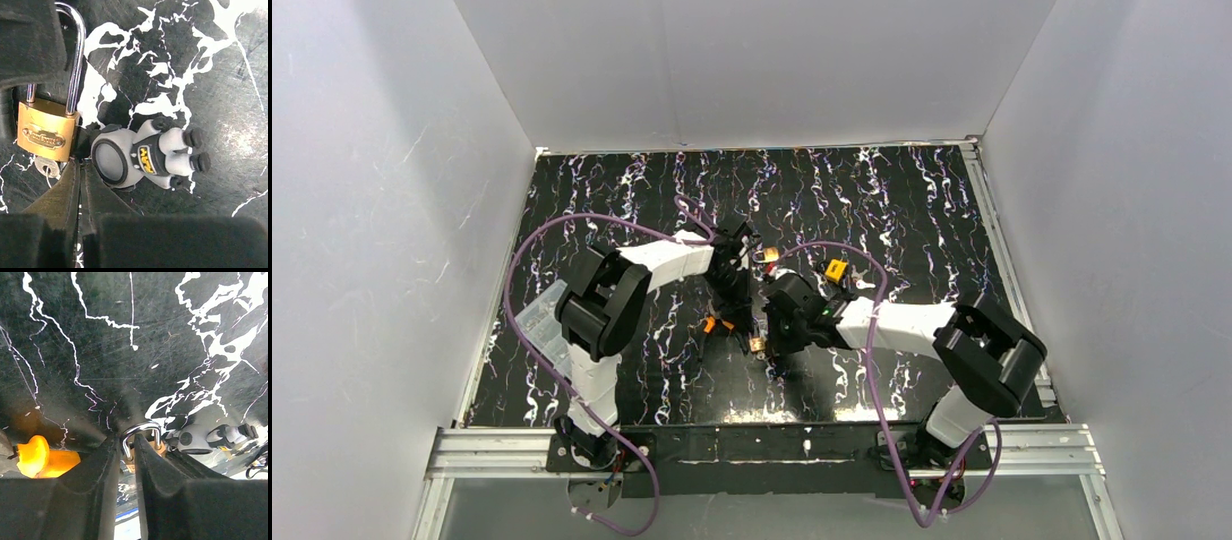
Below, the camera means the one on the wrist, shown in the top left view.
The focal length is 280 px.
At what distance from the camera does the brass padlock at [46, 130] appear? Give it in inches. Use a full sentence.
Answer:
Measured from the camera, the brass padlock at [46, 130] is 5.0 inches away.
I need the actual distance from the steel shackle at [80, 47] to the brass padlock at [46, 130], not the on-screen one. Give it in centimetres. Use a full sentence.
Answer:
The steel shackle at [80, 47] and the brass padlock at [46, 130] sit about 4.1 centimetres from each other.
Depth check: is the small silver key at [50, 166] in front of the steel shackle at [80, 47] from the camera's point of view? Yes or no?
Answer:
no
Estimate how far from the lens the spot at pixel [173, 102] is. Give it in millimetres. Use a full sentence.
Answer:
The spot at pixel [173, 102] lies at roughly 130 millimetres from the camera.
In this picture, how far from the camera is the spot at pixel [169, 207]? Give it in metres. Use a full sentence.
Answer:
The range from the camera to the spot at pixel [169, 207] is 0.153 metres.
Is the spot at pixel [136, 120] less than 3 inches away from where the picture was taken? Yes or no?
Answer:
no
